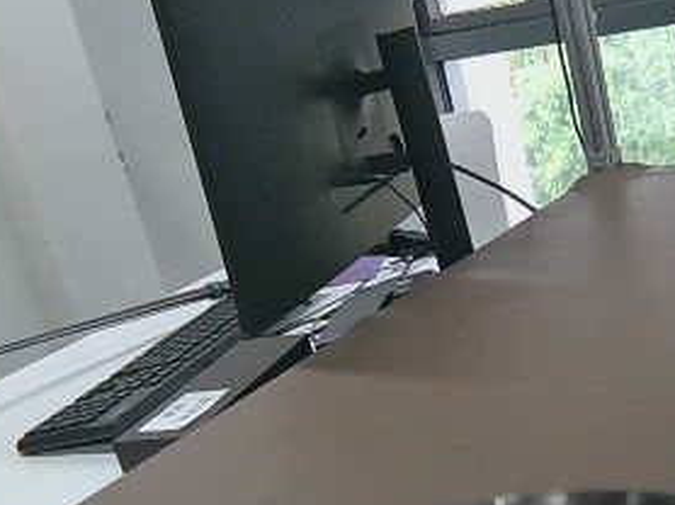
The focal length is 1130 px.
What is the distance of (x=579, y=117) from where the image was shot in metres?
1.349

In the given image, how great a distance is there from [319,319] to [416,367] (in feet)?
1.208

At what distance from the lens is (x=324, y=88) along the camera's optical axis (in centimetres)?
111.6

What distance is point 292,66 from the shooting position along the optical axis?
106.7cm

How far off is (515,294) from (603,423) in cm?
30.9

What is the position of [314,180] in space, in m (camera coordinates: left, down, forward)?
(0.020, -0.067, 1.083)

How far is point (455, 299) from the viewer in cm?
102.1

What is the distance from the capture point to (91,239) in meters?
2.584

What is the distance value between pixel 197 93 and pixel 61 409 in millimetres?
502

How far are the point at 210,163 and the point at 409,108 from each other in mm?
272

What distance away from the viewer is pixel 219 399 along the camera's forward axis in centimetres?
104.1

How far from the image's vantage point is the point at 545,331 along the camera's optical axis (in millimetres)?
880

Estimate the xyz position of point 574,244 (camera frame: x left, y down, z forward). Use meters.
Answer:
(-0.232, -0.010, 1.097)

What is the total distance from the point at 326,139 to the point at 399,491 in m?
0.504

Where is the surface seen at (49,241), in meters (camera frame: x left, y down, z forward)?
(0.632, -0.020, 2.653)

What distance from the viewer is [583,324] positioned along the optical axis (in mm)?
875

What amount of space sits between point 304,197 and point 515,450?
0.435m

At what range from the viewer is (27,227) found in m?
2.670
